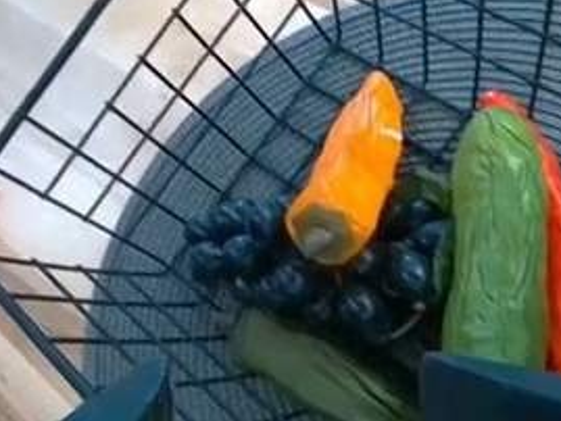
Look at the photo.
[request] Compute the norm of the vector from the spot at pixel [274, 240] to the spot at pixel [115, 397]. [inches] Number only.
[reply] 8.4
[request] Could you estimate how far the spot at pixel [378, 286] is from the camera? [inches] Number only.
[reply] 11.2
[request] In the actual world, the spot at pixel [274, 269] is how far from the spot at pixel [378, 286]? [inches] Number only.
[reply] 1.8
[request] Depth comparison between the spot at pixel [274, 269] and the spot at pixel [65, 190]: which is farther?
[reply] spot at pixel [65, 190]
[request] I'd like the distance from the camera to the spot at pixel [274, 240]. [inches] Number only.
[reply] 11.6
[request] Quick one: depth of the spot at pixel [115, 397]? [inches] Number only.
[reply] 3.3
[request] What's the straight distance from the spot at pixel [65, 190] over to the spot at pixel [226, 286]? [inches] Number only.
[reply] 6.1
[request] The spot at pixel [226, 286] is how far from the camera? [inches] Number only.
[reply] 12.9
